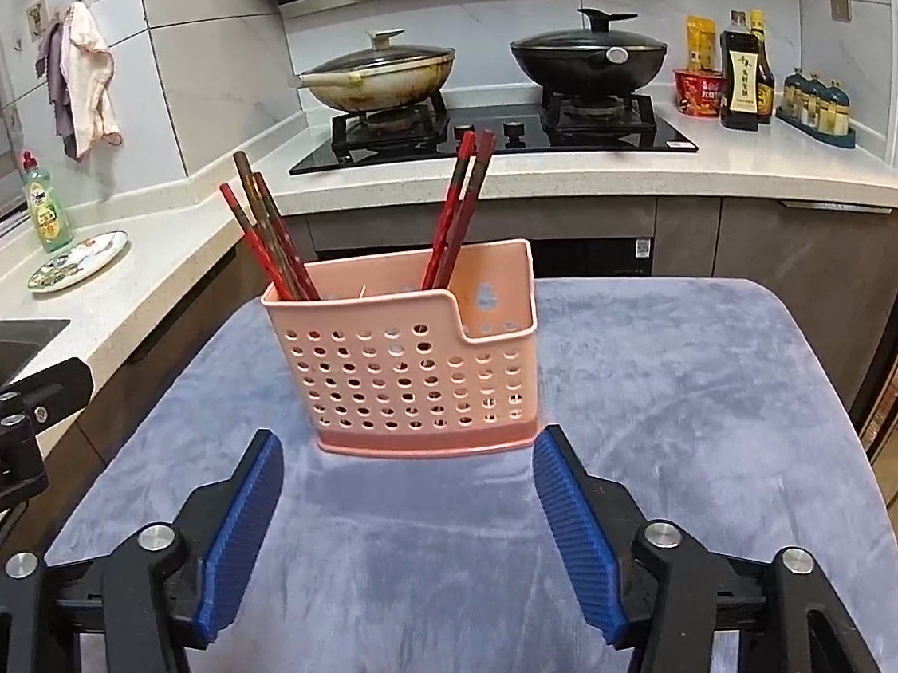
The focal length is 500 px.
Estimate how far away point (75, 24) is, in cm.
64.4
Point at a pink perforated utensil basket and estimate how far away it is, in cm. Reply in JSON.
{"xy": [398, 371], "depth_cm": 33.9}
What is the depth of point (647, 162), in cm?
70.3
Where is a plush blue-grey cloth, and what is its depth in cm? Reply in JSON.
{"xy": [411, 656], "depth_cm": 24.3}
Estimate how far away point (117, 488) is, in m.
0.39
